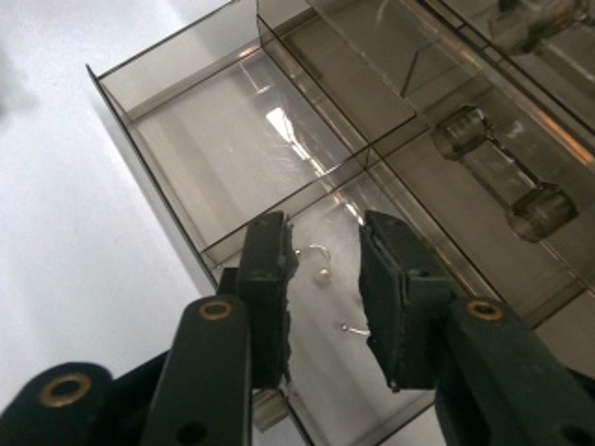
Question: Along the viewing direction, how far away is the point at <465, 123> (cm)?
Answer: 9.4

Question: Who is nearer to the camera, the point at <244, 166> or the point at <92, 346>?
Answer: point at <92, 346>

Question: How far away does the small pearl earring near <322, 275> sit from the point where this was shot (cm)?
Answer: 13.9

